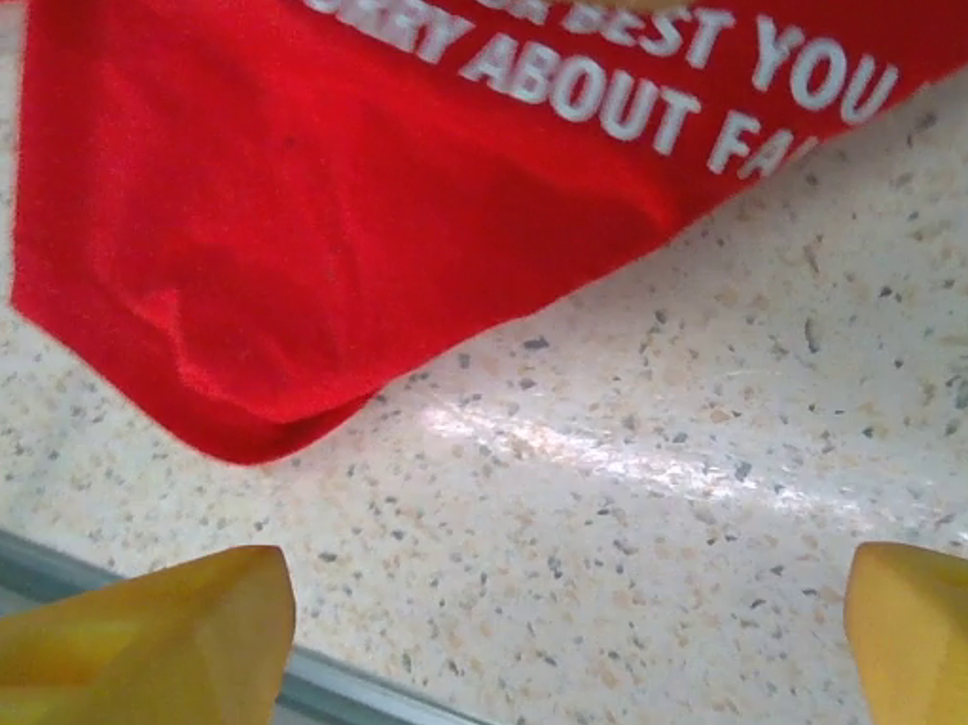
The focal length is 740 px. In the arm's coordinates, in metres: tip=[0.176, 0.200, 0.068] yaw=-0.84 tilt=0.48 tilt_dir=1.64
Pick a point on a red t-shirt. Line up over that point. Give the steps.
Red t-shirt: at (330, 211)
Going straight down, the gripper lands at: (679, 437)
Gap right in the image ≈ -0.070 m
Gap up in the image ≈ 0.045 m
Image right, in the arm's axes = (cos(yaw), sin(yaw)) = (cos(-0.84), sin(-0.84)) = (0.667, -0.745)
Image up, in the arm's axes = (-sin(yaw), cos(yaw)) = (0.745, 0.667)
Move = gap right * image right + gap up * image up = -0.070 * (0.667, -0.745) + 0.045 * (0.745, 0.667) = (-0.013, 0.082) m
Goal = tip + move = (0.176, 0.200) + (-0.013, 0.082) = (0.163, 0.282) m
Length of the move = sqrt((-0.013)^2 + 0.082^2) = 0.083 m
Lined up before moving (within 0.02 m)? 0.083 >= 0.02, so no
